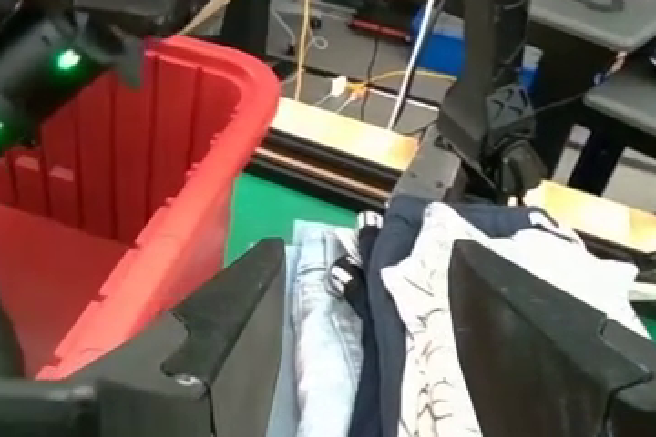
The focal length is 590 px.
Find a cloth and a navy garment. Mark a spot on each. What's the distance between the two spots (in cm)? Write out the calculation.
Cloth: pixel (327, 325), depth ≈ 42.5 cm
Navy garment: pixel (498, 221), depth ≈ 47.1 cm
Difference in the image plane ≈ 15.6 cm
Depth difference = 47.1 − 42.5 = 4.6 cm
Distance = √(difference in the image plane² + depth difference²) = √(15.6² + 4.6²) = 16.3 cm
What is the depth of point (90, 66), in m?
0.33
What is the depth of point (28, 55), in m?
0.32
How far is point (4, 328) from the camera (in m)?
0.35
